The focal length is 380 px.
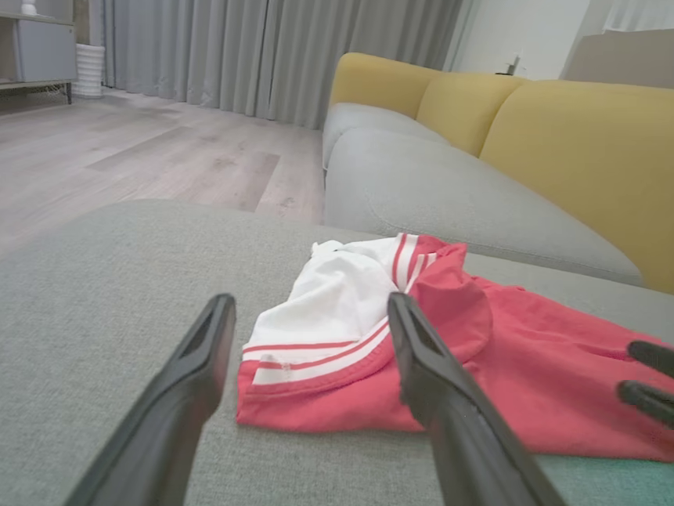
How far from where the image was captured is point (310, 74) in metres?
3.525

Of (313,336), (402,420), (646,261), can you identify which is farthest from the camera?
(646,261)

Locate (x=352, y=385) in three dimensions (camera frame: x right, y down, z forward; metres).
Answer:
(0.009, 0.074, 0.210)

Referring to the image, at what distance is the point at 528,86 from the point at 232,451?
1686 millimetres

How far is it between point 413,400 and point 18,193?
1590mm

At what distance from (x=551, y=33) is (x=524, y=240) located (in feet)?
5.681

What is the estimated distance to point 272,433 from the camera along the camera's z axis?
193mm

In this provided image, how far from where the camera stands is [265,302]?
0.288 meters

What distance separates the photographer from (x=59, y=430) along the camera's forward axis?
0.170 meters

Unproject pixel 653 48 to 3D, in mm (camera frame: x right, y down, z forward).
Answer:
(1045, -677, 1317)

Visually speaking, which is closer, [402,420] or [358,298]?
[402,420]

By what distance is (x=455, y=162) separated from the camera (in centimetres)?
120.6

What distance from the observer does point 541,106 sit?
4.343 feet

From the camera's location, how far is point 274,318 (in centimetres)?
24.6

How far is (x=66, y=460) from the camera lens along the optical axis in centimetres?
15.9

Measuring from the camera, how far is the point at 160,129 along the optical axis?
7.855 ft

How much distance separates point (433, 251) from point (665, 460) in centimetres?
19.3

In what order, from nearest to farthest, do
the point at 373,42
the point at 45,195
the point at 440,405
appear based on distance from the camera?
the point at 440,405 → the point at 45,195 → the point at 373,42

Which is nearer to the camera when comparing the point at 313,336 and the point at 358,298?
the point at 313,336

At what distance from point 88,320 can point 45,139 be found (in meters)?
2.050

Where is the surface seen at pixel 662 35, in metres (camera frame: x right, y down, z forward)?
(1.051, -0.702, 1.283)

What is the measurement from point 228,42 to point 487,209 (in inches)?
133.14

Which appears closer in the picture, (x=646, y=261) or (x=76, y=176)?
(x=646, y=261)
